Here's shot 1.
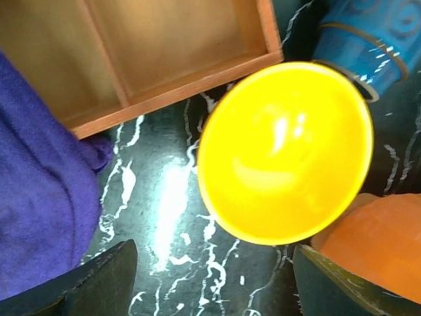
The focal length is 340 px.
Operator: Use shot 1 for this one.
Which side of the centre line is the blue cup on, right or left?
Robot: Right
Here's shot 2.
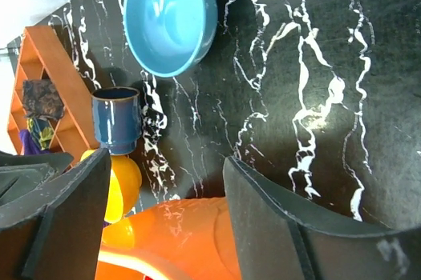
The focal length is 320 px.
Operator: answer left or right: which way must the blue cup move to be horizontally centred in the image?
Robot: Right
